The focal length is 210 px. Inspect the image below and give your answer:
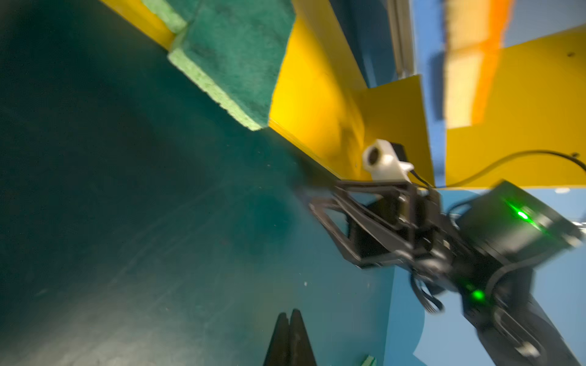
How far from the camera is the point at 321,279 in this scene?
306mm

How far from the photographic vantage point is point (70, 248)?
10.0cm

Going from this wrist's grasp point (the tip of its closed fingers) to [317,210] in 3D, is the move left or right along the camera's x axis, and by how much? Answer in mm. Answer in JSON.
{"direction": "right", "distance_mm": 31}

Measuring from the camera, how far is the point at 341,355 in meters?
0.38

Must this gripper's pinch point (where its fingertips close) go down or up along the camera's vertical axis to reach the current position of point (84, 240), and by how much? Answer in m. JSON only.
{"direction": "up", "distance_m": 0.034}

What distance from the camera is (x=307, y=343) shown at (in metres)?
0.07

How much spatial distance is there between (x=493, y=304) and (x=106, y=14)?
357 mm

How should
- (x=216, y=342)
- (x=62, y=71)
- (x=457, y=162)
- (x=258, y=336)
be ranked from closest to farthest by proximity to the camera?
(x=62, y=71), (x=216, y=342), (x=258, y=336), (x=457, y=162)

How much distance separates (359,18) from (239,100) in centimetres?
39.6

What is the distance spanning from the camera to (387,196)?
198 millimetres

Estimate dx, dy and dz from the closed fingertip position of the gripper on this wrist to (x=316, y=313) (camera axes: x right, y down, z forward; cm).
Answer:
(4.1, 9.8, 20.2)

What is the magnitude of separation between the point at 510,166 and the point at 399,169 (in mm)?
177

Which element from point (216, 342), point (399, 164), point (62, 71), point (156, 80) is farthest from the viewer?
point (399, 164)

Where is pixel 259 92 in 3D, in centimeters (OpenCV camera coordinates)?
(-2.2, -7.7, 15.4)

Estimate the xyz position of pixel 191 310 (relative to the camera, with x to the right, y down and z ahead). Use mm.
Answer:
(-71, 72, 149)

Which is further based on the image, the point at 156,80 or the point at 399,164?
the point at 399,164

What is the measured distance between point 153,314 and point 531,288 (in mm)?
316

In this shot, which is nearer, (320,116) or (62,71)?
(62,71)

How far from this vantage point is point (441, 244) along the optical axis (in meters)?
0.17

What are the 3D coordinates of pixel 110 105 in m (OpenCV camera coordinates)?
(-0.096, -0.049, 0.110)

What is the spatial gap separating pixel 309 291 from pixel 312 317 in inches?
1.51

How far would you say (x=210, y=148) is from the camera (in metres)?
0.16

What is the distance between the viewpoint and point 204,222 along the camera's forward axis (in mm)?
155

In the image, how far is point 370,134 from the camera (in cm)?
39.6

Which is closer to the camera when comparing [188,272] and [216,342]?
[188,272]

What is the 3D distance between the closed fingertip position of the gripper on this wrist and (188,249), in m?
0.09

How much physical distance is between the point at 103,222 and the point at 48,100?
0.06 meters
